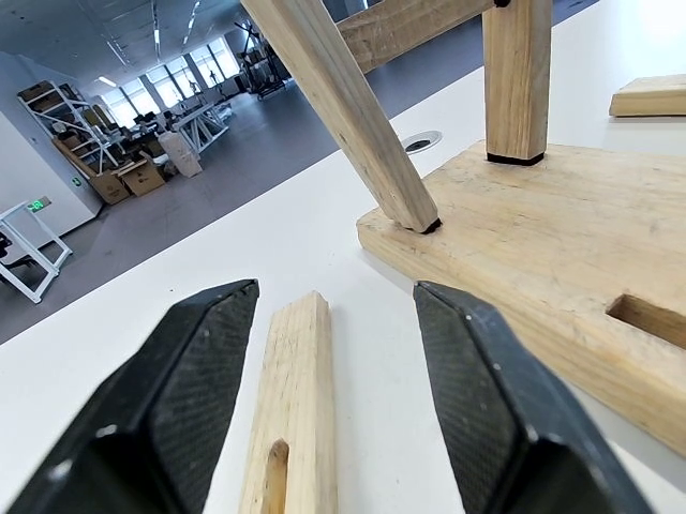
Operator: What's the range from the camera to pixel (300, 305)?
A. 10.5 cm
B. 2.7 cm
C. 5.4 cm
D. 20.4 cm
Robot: D
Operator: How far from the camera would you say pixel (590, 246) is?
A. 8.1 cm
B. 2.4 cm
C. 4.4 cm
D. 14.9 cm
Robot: D
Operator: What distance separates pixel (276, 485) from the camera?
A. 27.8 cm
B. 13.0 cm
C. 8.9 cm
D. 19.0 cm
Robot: B
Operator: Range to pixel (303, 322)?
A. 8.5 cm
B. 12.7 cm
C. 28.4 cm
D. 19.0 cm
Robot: D
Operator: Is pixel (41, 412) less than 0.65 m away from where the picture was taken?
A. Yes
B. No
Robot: A
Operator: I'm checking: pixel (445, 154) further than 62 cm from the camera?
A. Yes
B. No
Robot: B
